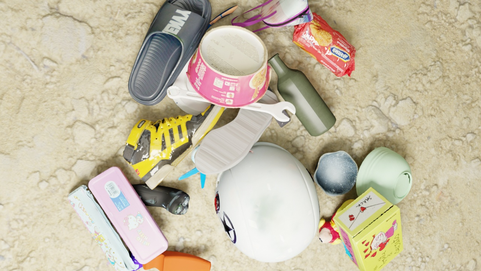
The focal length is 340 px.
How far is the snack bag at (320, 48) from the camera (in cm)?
79.2
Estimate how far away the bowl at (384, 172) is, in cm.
82.3
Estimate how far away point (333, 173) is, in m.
0.803
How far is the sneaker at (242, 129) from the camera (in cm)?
75.1
